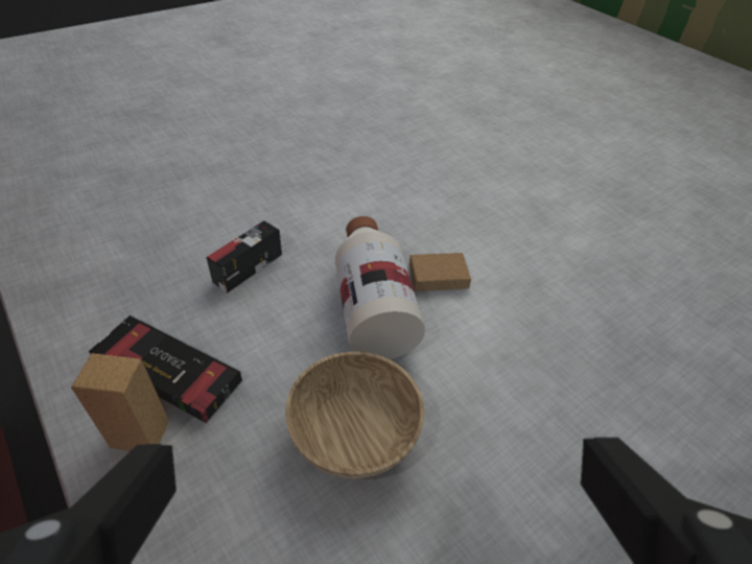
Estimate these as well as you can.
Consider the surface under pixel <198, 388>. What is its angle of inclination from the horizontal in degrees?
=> 0 degrees.
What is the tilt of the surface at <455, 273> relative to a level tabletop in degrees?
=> 0 degrees.
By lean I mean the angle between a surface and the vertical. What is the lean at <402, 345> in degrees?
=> 0 degrees.
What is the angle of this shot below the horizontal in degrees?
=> 46 degrees.
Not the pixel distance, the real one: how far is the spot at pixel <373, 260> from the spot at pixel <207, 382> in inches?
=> 6.2 inches.
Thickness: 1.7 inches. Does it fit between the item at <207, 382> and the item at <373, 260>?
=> Yes.
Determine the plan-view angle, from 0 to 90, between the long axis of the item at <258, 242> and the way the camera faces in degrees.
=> 36 degrees.
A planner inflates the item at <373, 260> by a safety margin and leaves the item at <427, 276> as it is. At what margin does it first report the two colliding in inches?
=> 0.6 inches.
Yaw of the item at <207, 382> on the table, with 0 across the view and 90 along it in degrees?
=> 28 degrees.
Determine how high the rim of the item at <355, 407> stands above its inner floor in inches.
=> 1.1 inches.
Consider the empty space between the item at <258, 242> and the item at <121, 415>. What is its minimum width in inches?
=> 5.1 inches.
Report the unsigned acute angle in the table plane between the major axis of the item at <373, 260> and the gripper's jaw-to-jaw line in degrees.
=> 81 degrees.
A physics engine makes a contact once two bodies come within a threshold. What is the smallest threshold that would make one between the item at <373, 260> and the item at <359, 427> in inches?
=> 0.5 inches.
